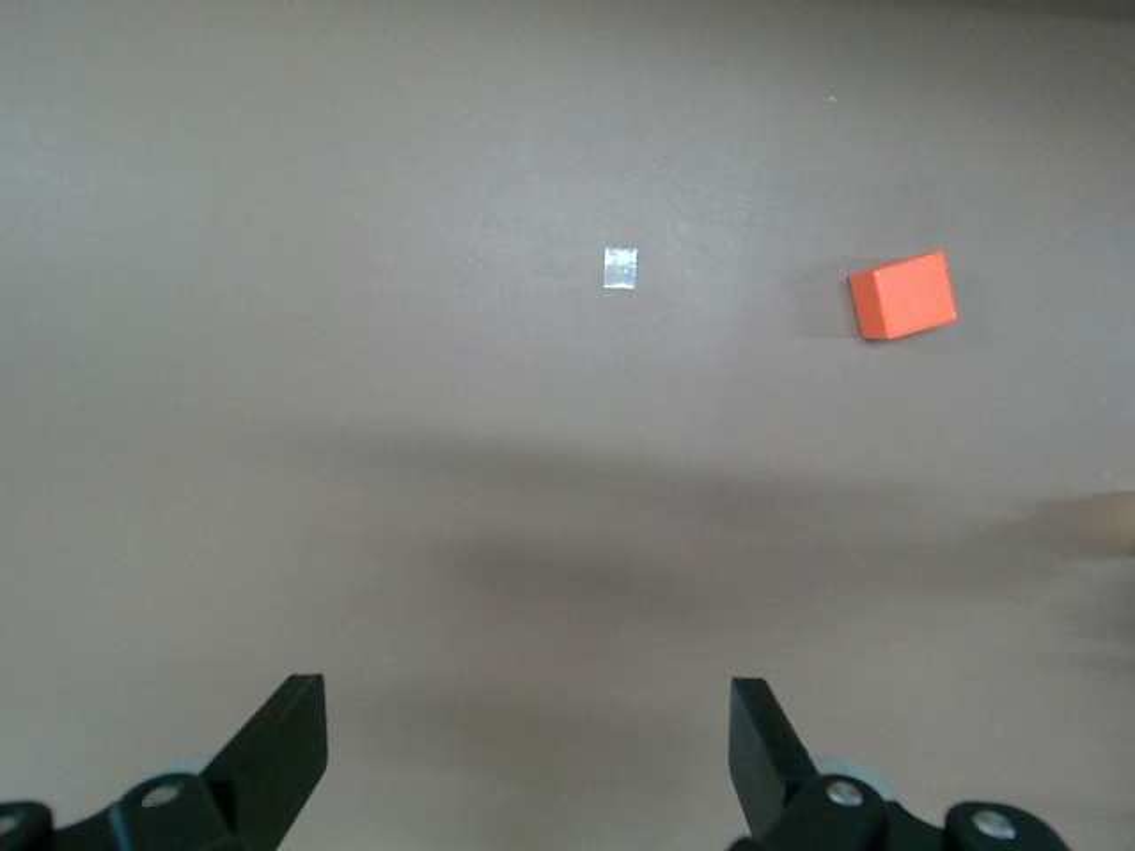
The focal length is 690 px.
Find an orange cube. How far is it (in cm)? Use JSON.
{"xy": [905, 296], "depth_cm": 47.2}
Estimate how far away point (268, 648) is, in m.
0.576
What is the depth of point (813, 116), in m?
0.502
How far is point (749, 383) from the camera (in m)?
0.531
